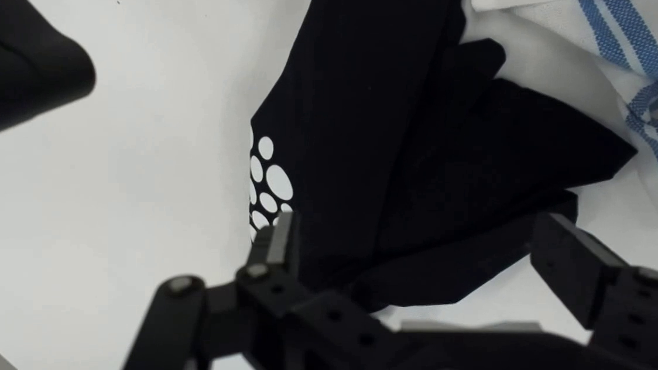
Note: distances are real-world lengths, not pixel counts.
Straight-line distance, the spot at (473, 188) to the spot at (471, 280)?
The actual distance between the spot at (473, 188) and the spot at (471, 280) is close to 7.3 centimetres.
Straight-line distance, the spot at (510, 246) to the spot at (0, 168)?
The actual distance between the spot at (510, 246) and the spot at (0, 168) is close to 49.5 centimetres.
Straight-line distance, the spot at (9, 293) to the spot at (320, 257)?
The actual distance between the spot at (9, 293) and the spot at (320, 257) is close to 43.4 centimetres.
